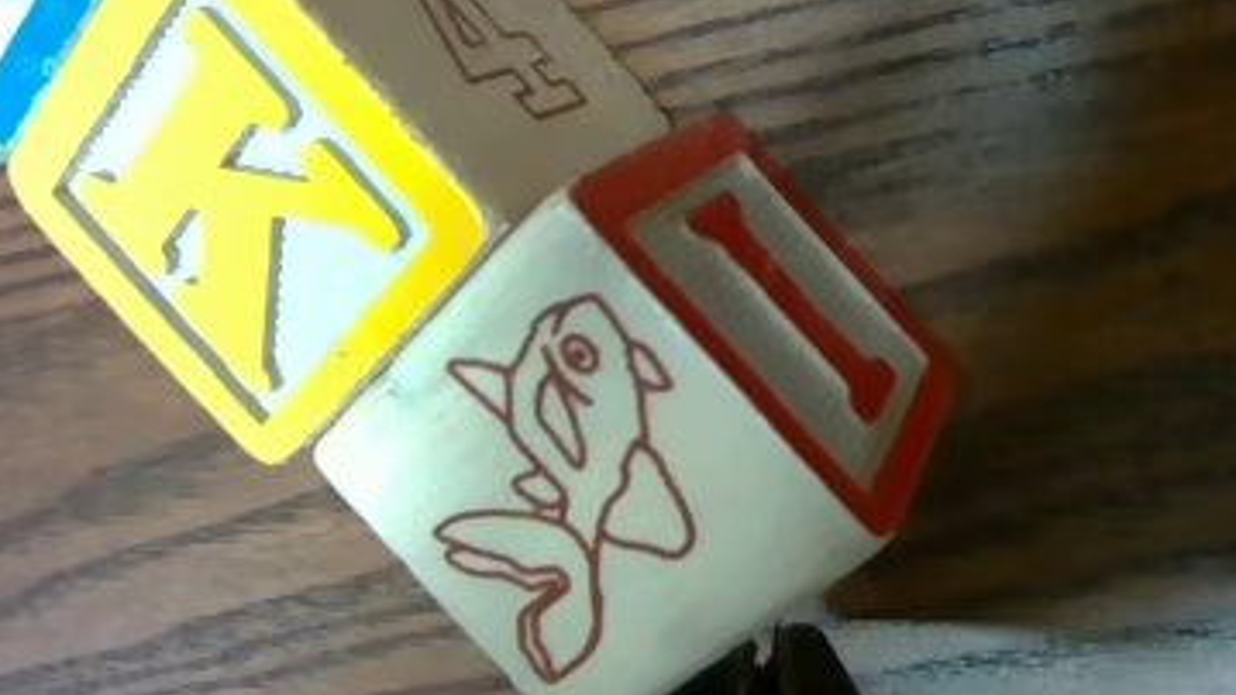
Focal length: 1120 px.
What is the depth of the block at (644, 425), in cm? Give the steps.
Real span ≈ 2.6 cm
Edges: (494, 259), (801, 598)
Span in the image = sqrt((801 - 494)^2 + (598 - 259)^2) = 457 px
Depth = focal length * real span / span in the image = 1120 * 2.6 / 457 = 6.4 cm
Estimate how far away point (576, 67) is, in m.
0.09
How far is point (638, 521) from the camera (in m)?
0.07
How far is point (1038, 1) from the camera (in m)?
0.08
